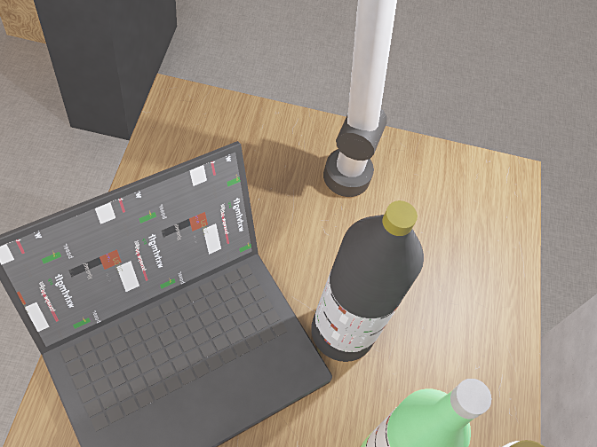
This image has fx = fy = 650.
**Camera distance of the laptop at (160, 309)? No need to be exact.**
About 86 cm from the camera.

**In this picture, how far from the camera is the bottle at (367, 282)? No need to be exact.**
Its depth is about 66 cm.

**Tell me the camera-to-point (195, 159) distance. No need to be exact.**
Looks like 77 cm.

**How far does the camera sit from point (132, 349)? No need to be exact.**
82 cm, roughly.

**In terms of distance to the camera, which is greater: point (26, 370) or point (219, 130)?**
Point (26, 370), it's more distant.

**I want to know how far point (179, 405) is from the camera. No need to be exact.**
It's roughly 80 cm from the lens.

